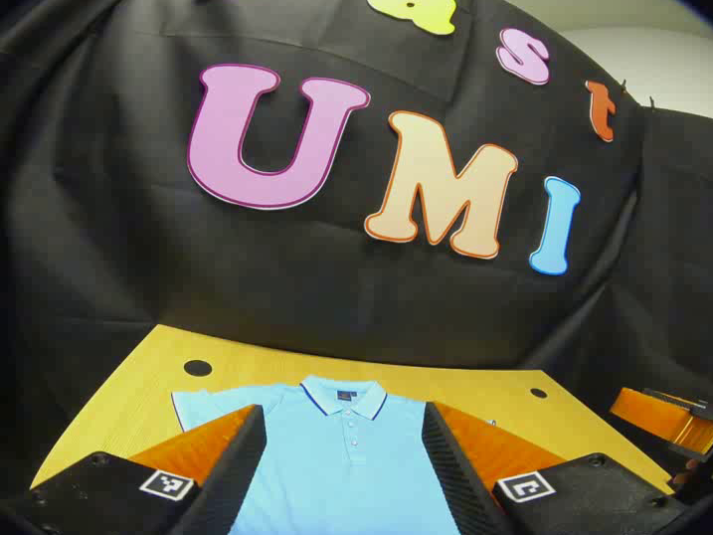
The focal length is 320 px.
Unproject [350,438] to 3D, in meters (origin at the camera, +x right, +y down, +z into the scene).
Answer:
(-0.008, 0.287, 0.411)

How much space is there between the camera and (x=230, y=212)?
537mm

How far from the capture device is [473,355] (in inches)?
28.81

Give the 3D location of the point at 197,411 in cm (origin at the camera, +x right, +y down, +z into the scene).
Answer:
(-22.9, 23.4, 37.4)

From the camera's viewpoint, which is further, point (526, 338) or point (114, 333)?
point (526, 338)

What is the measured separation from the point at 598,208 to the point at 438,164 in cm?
52.1

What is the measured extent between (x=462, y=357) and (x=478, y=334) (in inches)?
3.03

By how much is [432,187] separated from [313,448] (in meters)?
0.553

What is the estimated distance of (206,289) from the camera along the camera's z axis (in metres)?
0.577

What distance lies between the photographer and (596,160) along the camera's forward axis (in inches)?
25.43

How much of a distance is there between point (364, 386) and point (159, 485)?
1.680 ft

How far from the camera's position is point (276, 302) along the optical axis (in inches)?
24.18

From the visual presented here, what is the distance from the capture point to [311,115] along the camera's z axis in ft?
1.662

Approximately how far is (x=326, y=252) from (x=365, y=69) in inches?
16.48

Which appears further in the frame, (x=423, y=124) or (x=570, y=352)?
(x=570, y=352)

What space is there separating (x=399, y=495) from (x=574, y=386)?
0.788m

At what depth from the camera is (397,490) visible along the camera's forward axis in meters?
0.304

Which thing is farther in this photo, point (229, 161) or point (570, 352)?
point (570, 352)

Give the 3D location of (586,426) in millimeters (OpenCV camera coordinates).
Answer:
(511, 391, 480)

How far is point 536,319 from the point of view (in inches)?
28.96

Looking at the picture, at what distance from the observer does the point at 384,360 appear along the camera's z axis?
690 mm
